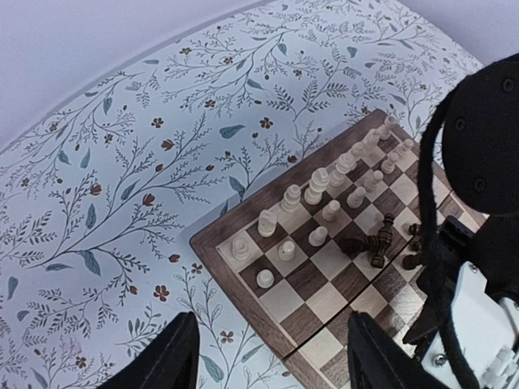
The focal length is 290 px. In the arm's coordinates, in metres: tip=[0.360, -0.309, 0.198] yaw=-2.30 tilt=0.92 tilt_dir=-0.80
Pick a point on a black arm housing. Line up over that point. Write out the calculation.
Black arm housing: at (507, 140)
Spot straight below the gripper: (258, 321)
Gap right in the image ≈ 0.078 m
Gap up in the image ≈ 0.051 m
Image right, in the arm's axes = (cos(yaw), sin(yaw)) = (cos(-2.30), sin(-2.30)) = (-0.666, -0.746)
Image up, in the arm's axes = (-sin(yaw), cos(yaw)) = (0.746, -0.666)
Move = gap right × image right + gap up × image up = 0.078 × (-0.666, -0.746) + 0.051 × (0.746, -0.666) = (-0.014, -0.092) m
New position = tip + move = (0.360, -0.309) + (-0.014, -0.092) = (0.346, -0.401) m
Distance to move = √((-0.014)² + (-0.092)²) = 0.093 m
Lined up before the move (within 0.02 m)? 0.093 ≥ 0.02, so no
